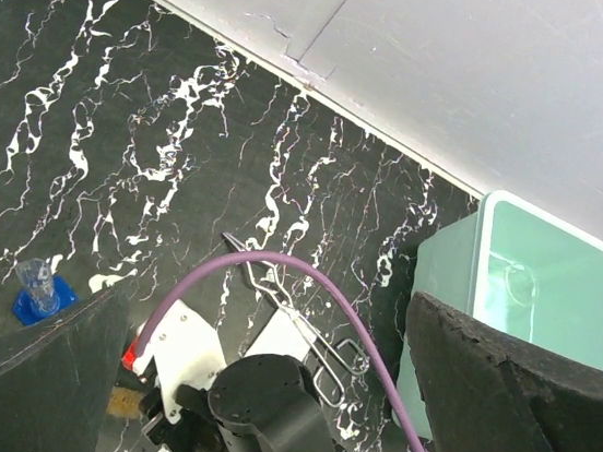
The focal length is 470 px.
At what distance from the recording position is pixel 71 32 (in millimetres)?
519

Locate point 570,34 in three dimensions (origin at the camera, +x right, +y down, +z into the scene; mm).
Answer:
(276, -197, 508)

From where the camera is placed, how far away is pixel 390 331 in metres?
0.599

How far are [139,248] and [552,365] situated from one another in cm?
45.5

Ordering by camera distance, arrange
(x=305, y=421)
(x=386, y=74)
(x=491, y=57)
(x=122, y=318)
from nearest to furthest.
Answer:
(x=122, y=318) → (x=305, y=421) → (x=491, y=57) → (x=386, y=74)

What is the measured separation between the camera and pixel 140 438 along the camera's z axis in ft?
1.442

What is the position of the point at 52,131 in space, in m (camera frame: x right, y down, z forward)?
(-0.261, -0.099, 0.482)

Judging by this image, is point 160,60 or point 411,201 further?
point 411,201

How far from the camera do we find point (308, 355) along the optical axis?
540 mm

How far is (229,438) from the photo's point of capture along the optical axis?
0.267m

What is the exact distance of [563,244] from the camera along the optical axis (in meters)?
0.601

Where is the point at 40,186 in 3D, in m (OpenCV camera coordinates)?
(-0.264, -0.040, 0.461)

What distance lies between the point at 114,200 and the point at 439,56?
0.409 metres

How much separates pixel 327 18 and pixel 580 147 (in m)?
0.368

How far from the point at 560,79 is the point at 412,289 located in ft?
0.978

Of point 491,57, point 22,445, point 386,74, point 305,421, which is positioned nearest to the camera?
point 22,445

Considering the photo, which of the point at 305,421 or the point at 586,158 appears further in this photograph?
the point at 586,158

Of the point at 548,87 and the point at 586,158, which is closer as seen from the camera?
the point at 548,87

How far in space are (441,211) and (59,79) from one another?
1.709 ft

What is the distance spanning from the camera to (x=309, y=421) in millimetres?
254

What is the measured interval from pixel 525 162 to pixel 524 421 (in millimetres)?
673

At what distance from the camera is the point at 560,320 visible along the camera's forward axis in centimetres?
61.9

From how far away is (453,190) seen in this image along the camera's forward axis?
71.6 cm
